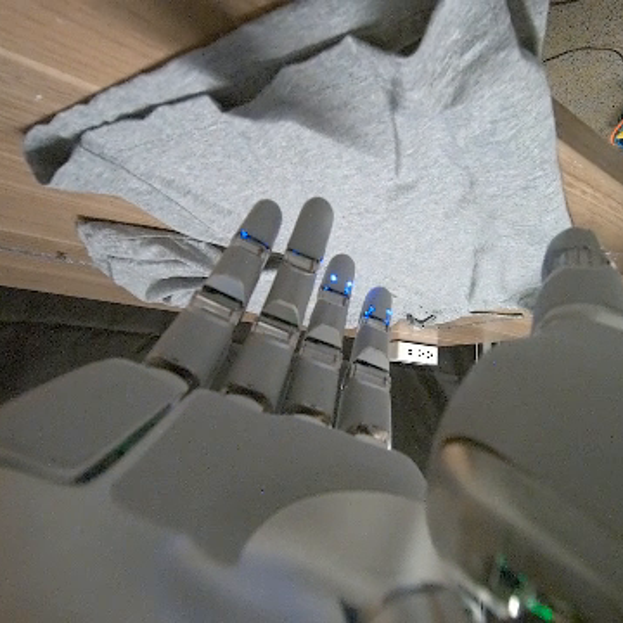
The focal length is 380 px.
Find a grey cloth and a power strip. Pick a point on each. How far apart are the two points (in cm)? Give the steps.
Grey cloth: at (291, 115), depth ~ 18.5 cm
Power strip: at (407, 353), depth ~ 100.5 cm
Offset across the image ~ 26.2 cm
Depth offset = 100.5 - 18.5 = 82.0 cm
Total distance = sqrt(offset across the image**2 + depth offset**2) = sqrt(26.2**2 + 82.0**2) = 86.1 cm
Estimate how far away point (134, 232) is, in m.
0.346
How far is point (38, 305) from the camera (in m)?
0.659
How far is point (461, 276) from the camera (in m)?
0.420
